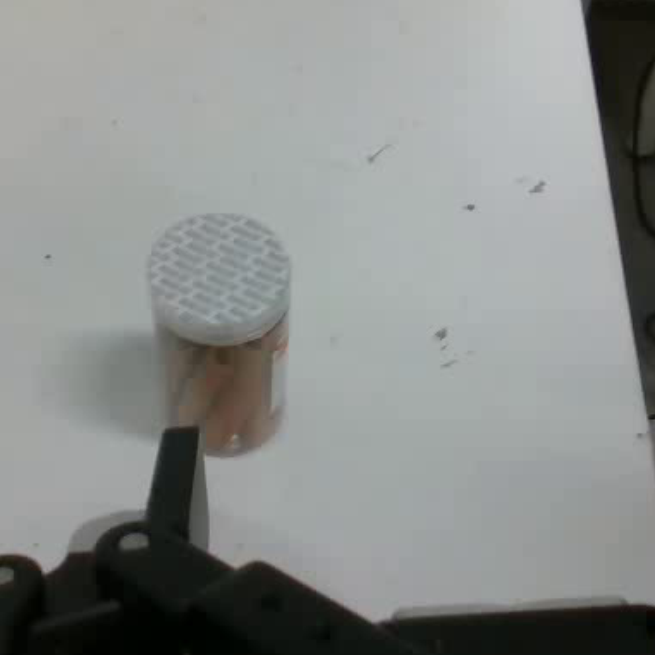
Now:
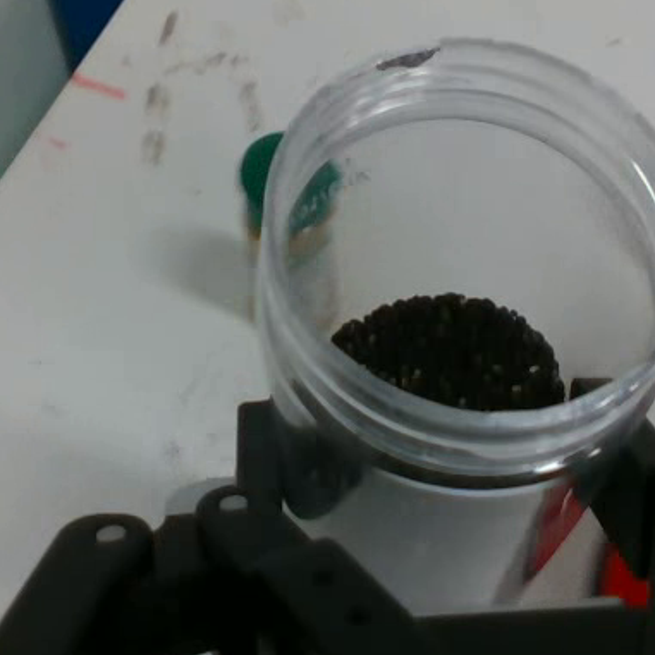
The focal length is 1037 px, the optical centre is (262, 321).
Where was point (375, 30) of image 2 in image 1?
out of view
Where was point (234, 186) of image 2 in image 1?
out of view
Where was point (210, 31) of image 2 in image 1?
out of view
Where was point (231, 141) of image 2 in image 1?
out of view
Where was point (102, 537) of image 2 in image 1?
on the gripper
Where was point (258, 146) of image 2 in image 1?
out of view
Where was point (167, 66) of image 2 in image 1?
out of view
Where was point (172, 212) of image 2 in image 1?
out of view
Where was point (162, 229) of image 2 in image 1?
out of view
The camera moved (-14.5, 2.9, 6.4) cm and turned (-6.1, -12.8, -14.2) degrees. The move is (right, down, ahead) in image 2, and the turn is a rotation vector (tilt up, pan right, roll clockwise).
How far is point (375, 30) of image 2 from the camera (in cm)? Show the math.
Match in image 1: out of view, so can't triangulate
Depth by eye ≈ 54.5 cm
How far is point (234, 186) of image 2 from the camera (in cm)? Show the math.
Match in image 1: out of view, so can't triangulate
Depth by eye ≈ 49.6 cm
